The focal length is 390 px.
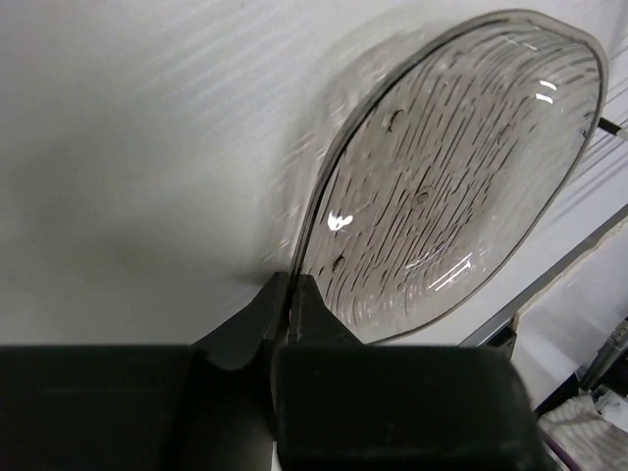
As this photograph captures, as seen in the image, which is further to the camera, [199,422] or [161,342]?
[161,342]

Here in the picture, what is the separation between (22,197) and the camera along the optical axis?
89 millimetres

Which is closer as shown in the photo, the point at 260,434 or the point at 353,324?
the point at 260,434

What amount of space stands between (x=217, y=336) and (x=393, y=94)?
0.097m

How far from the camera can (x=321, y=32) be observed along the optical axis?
10.4 centimetres

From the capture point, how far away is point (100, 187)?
0.097 meters

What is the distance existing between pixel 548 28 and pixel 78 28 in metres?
0.169

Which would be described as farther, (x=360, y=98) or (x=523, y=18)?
(x=523, y=18)

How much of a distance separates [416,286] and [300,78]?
13.9 centimetres

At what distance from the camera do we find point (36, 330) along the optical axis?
0.358 ft

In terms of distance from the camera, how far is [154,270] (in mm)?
119

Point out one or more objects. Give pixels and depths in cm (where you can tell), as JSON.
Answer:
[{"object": "clear glass plate", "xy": [461, 167]}, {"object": "tabletop", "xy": [118, 147], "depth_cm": 9.4}]

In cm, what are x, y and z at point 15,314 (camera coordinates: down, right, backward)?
(2.0, -7.9, -10.3)

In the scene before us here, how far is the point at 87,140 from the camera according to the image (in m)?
0.090

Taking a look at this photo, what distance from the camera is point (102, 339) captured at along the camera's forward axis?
123 millimetres

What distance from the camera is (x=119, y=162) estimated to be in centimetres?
9.6

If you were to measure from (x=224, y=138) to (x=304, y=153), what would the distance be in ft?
0.093

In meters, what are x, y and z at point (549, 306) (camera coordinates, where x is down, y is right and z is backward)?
(0.068, 0.245, -0.383)
